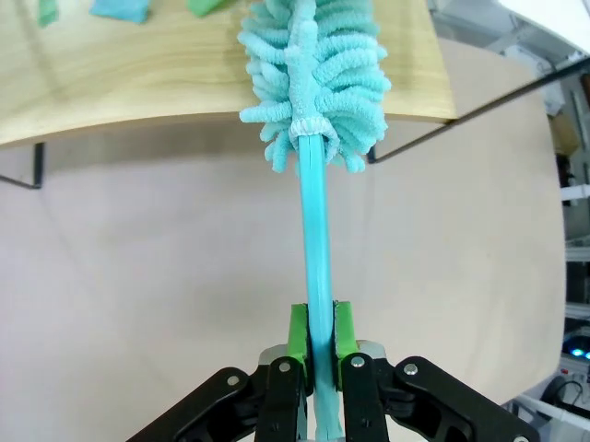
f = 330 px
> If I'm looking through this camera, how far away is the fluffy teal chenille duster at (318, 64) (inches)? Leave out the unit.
5.0
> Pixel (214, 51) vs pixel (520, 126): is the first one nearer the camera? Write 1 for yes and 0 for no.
1
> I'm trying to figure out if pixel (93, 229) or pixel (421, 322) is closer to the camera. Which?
pixel (93, 229)
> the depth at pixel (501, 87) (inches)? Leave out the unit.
18.1
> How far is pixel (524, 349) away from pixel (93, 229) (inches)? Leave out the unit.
25.9
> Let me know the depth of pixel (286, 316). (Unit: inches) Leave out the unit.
14.2
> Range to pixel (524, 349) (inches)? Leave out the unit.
17.9
